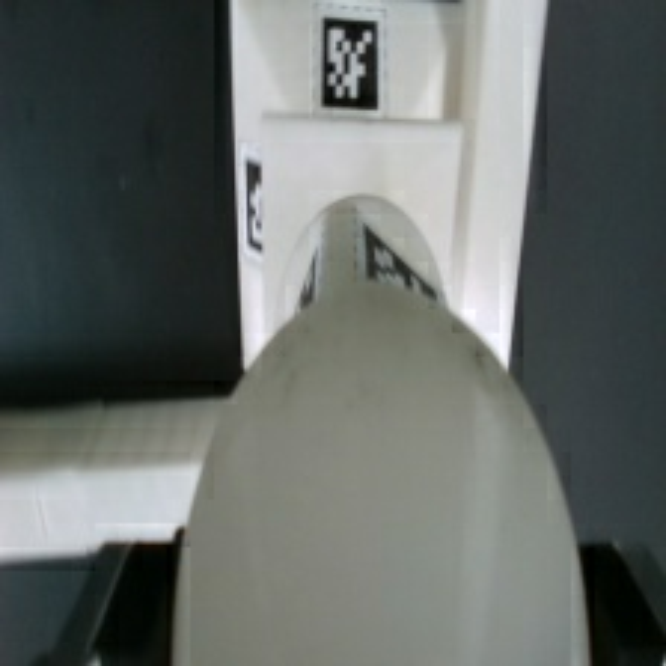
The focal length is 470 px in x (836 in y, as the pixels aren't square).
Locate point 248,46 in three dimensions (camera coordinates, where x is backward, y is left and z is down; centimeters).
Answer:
(-17.6, 3.4, -5.9)

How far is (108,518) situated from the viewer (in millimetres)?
186

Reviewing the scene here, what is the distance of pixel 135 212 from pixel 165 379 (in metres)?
0.043

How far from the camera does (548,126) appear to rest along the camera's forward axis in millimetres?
196

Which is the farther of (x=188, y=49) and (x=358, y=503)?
(x=188, y=49)

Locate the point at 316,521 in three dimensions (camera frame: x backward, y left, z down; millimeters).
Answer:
(-66, 3, 15)

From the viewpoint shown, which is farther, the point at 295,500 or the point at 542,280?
the point at 542,280

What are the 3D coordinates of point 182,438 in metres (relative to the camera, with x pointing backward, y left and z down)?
(-0.194, 0.064, 0.026)

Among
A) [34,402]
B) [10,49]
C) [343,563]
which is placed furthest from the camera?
[34,402]

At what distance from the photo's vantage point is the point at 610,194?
0.675 ft

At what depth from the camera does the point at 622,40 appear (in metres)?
0.191

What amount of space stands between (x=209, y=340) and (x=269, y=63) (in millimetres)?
72

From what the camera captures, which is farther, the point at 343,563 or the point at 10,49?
the point at 10,49

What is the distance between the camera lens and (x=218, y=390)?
21.1 centimetres

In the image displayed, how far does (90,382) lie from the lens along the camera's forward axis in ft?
0.676

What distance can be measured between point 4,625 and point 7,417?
76mm

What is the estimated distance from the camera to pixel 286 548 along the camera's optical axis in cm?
6.6

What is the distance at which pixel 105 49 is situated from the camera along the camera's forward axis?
0.578 feet

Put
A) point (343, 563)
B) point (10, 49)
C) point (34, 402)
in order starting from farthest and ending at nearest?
point (34, 402)
point (10, 49)
point (343, 563)

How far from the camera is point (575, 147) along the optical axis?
7.86 inches

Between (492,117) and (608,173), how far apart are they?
7.3 centimetres

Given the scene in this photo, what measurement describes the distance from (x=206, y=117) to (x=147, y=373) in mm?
70

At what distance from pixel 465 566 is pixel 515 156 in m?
0.125
